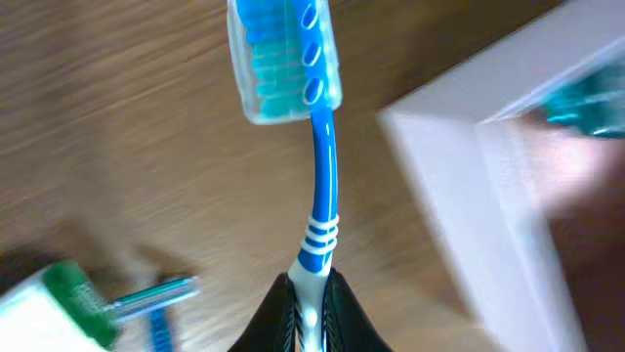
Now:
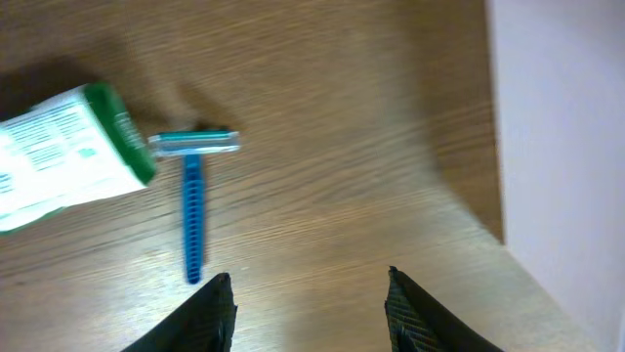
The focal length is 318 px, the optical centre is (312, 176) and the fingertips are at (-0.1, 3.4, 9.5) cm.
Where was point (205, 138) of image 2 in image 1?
[166, 291]
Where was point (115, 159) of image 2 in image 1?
[78, 334]
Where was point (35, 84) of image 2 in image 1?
out of view
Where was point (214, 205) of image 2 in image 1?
[184, 348]
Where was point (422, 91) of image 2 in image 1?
[358, 204]
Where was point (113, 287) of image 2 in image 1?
out of view
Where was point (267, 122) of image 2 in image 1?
[222, 261]
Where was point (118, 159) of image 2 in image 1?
[81, 334]
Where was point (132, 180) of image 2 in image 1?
[98, 349]
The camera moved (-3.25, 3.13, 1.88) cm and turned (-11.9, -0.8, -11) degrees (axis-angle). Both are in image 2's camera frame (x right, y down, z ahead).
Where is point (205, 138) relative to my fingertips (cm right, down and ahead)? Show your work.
Same point in image 1: (166, 291)
Lens distortion: small
Corrected for the turn = (166, 291) rotated by (11.9, 0.8, 11) degrees = (165, 193)
Parallax in y = 193 - 138 = 55 px
Pixels from centre = 193 - 176 = 17 px
Depth = (focal length * move down - pixels from centre * move ahead) / parallax = (318 * 3.13 - 17 * 1.88) / 55 = (995.34 - 31.96) / 55 = 963.38 / 55 = 17.5 cm
Right of the camera = (x - centre x) * depth / focal length = (205 - 312) * 17.5 / 318 = -5.9 cm
Down from the camera = (y - centre y) * depth / focal length = (138 - 176) * 17.5 / 318 = -2.1 cm
From the fingertips = (right, down, depth) - fingertips = (-5.9, -2.1, 17.5) - (-0.1, 3.4, 9.5) = (-5.8, -5.5, 8.0) cm
Between the fingers? no
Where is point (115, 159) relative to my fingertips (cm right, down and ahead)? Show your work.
Same point in image 1: (78, 334)
Lens distortion: small
Corrected for the turn = (78, 334) rotated by (11.9, 0.8, 11) degrees = (81, 215)
Parallax in y = 215 - 159 = 56 px
Pixels from centre = 215 - 176 = 39 px
Depth = (focal length * move down - pixels from centre * move ahead) / parallax = (318 * 3.13 - 39 * 1.88) / 56 = (995.34 - 73.32) / 56 = 922.02 / 56 = 16.5 cm
Right of the camera = (x - centre x) * depth / focal length = (115 - 312) * 16.5 / 318 = -10.2 cm
Down from the camera = (y - centre y) * depth / focal length = (159 - 176) * 16.5 / 318 = -0.9 cm
From the fingertips = (right, down, depth) - fingertips = (-10.2, -0.9, 16.5) - (-0.1, 3.4, 9.5) = (-10.1, -4.3, 7.0) cm
Between the fingers? no
